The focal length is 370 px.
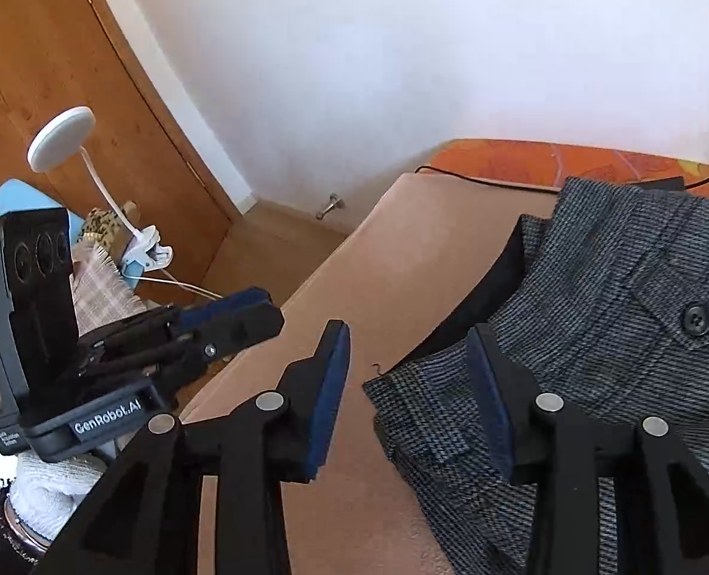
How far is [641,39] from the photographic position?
18.6cm

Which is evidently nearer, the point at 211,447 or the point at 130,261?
the point at 211,447

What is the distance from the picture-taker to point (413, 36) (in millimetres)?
376

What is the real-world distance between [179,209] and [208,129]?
13.04 inches

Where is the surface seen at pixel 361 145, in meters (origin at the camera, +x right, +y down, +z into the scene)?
(0.010, -0.271, 0.669)

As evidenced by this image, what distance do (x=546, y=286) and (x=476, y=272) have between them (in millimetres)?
108

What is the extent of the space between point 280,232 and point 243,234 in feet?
0.690

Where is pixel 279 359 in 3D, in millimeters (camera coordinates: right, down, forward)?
(-78, 75, 370)

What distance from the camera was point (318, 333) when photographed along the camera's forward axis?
0.373 meters

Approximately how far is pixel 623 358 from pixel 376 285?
25.3cm

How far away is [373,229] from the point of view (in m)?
0.450

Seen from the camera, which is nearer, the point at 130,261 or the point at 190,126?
the point at 130,261

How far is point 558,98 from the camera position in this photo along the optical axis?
0.307 m

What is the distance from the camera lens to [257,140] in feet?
3.396

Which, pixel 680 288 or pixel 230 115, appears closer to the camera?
pixel 680 288

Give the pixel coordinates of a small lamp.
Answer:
[62, 140]

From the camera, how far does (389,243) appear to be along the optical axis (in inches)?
16.55

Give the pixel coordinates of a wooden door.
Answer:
[14, 71]

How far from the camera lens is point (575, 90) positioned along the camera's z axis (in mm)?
283
